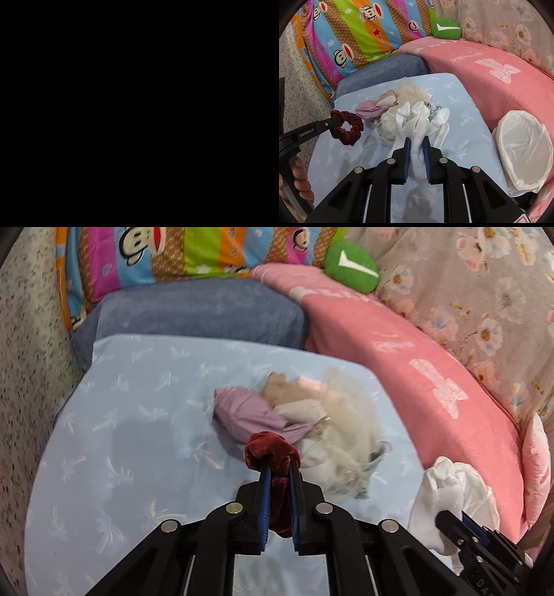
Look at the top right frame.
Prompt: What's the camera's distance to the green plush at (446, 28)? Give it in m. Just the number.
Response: 0.844

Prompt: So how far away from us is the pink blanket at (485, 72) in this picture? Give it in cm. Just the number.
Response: 34.9

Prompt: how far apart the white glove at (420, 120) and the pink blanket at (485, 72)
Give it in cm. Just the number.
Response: 40.8

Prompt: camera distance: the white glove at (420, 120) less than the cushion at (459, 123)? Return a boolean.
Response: true

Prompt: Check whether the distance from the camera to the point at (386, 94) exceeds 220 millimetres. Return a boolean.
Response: true

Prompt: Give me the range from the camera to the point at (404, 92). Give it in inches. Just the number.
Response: 11.4

